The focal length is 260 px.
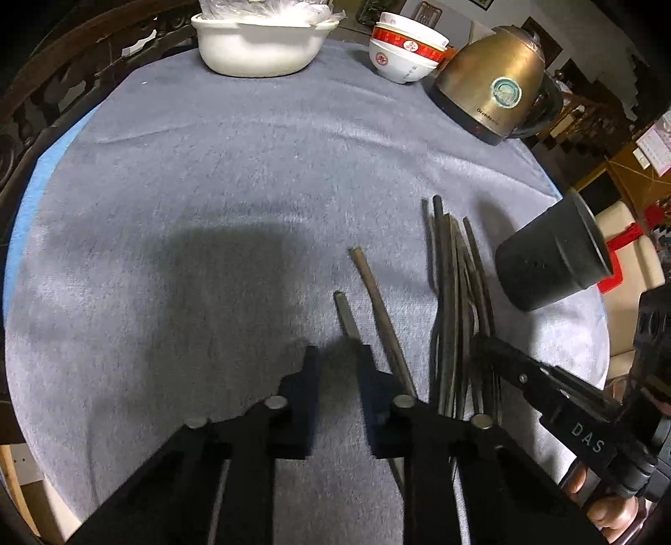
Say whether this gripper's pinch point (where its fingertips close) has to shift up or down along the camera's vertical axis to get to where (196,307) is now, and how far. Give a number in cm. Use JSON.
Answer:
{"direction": "up", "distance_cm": 2.5}

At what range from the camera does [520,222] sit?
0.26 m

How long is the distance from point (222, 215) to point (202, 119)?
0.389 ft

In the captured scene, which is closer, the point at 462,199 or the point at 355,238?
the point at 355,238

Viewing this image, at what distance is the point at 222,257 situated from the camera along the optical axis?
0.14 meters

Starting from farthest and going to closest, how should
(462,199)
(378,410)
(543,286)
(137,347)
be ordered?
1. (462,199)
2. (543,286)
3. (137,347)
4. (378,410)

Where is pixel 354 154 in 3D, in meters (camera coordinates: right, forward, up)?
(0.017, 0.200, 0.114)

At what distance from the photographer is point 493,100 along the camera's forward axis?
245 millimetres

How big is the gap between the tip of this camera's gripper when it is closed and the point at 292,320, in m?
0.03

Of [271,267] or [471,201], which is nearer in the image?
[271,267]

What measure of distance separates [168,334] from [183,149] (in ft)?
0.47

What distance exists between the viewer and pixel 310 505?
10.2 centimetres

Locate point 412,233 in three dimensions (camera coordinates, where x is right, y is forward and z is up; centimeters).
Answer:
(5.8, 18.4, 4.1)

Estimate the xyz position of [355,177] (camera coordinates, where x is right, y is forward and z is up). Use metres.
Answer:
(0.016, 0.189, 0.086)

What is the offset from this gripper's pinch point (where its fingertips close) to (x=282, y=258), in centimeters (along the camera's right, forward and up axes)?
(-3.0, 1.7, 5.2)

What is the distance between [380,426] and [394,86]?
0.43 m

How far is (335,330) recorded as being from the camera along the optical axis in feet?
0.46

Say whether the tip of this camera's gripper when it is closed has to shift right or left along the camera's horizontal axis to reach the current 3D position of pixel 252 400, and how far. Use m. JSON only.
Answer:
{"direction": "left", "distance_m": 0.041}

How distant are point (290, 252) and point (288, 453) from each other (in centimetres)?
11.2

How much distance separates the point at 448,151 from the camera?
0.839 feet

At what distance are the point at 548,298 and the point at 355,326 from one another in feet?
0.58

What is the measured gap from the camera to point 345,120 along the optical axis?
21.9cm

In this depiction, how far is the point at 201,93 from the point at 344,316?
26.7cm

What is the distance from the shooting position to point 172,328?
11.5 centimetres

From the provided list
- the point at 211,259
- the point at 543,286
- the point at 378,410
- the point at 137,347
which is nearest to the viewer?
the point at 378,410

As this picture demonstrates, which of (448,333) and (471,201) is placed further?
(471,201)

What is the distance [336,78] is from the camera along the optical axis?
260 mm
